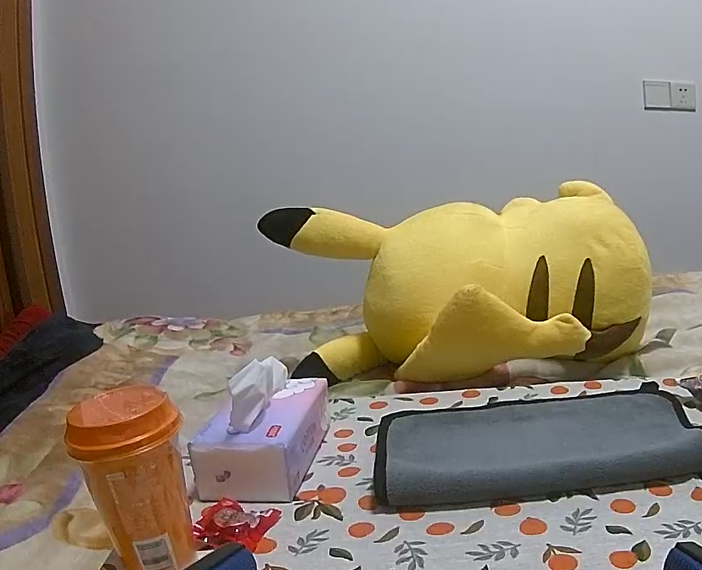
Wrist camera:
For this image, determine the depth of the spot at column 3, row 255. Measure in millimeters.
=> Approximately 951 mm.
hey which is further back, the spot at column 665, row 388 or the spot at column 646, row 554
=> Farther: the spot at column 665, row 388
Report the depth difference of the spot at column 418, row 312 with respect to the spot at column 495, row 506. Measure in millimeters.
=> 310 mm, approximately.
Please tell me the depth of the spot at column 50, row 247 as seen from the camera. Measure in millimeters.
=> 1949 mm from the camera.
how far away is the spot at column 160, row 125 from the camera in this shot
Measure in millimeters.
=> 1889 mm, roughly.
